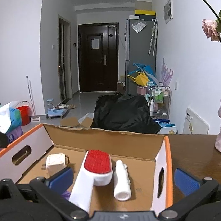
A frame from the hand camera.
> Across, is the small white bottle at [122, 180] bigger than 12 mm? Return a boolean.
true
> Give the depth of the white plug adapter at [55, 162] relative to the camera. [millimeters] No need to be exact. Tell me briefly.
About 290 mm.
